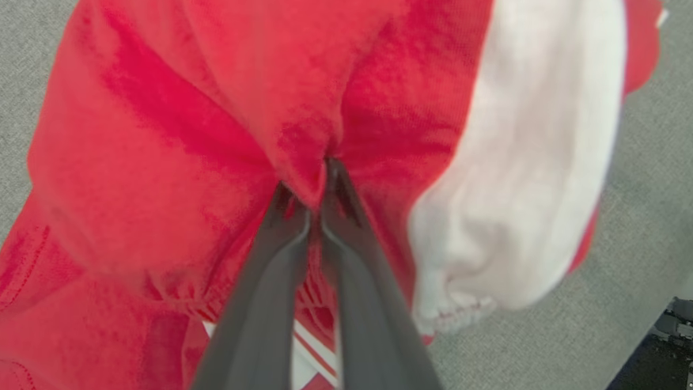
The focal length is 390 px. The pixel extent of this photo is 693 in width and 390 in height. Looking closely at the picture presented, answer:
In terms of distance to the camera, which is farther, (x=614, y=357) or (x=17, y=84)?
(x=614, y=357)

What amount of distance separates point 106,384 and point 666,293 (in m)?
0.308

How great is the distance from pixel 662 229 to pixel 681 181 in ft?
0.100

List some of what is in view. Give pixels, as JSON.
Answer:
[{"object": "red garment", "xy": [266, 51]}]

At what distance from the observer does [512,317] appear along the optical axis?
8.67 inches

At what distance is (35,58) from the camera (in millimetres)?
188

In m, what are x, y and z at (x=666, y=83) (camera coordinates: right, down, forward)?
(0.187, -0.066, 0.237)

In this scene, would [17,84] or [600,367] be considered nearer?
[17,84]

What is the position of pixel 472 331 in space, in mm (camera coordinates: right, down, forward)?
(64, 69, 215)

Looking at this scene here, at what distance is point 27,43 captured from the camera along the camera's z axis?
0.189 m

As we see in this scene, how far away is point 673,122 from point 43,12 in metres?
0.374

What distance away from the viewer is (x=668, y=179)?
0.240m

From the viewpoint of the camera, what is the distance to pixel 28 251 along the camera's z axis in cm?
17.9

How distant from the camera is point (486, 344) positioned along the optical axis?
218mm

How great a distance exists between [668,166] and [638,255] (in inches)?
2.15

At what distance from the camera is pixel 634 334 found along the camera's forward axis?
247 mm

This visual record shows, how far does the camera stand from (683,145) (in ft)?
0.791
